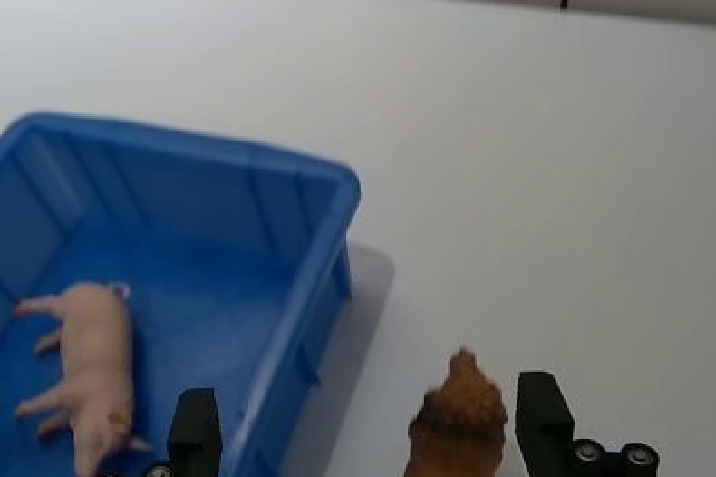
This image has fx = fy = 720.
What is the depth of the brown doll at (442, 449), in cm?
25.0
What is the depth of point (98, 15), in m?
0.519
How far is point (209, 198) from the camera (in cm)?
34.7
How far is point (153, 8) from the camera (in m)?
0.518
